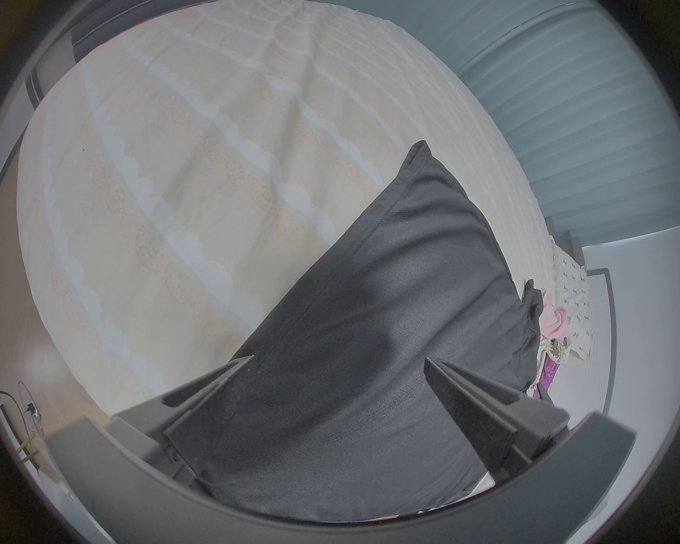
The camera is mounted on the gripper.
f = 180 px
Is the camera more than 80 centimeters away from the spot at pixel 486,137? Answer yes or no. No.
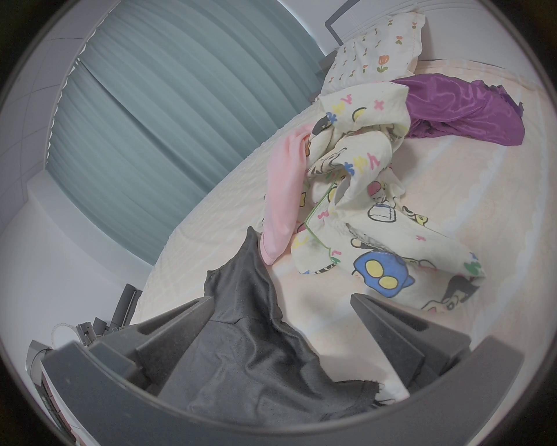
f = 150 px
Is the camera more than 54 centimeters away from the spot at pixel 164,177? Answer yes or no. Yes.
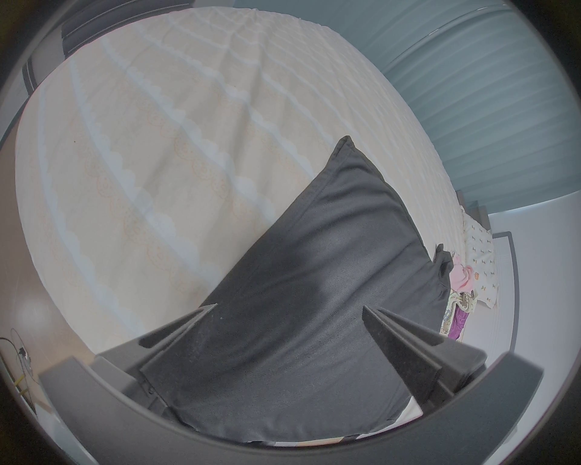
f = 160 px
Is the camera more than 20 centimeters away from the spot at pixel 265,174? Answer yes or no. No.
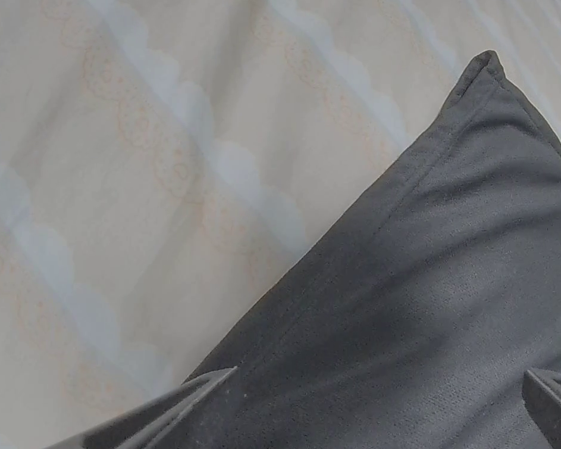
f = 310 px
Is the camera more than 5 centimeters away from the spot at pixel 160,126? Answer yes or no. Yes.
